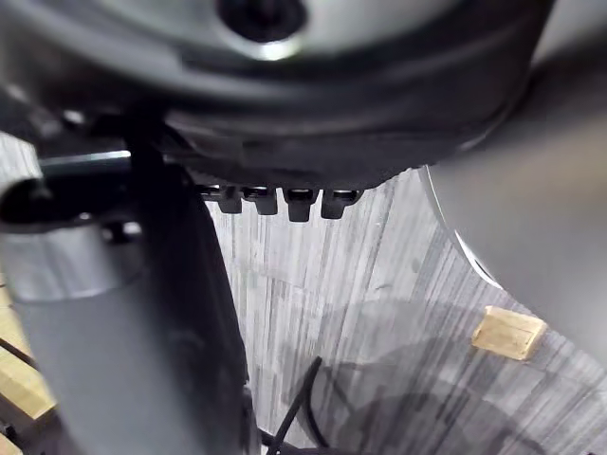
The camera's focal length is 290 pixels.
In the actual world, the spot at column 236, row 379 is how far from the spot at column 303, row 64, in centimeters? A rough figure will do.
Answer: 8 cm
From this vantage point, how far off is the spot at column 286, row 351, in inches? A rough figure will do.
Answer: 35 in
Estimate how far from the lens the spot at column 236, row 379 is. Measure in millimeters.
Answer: 83 mm
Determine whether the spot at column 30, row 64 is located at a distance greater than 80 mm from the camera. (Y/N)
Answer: N
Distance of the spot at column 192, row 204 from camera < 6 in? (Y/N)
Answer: Y
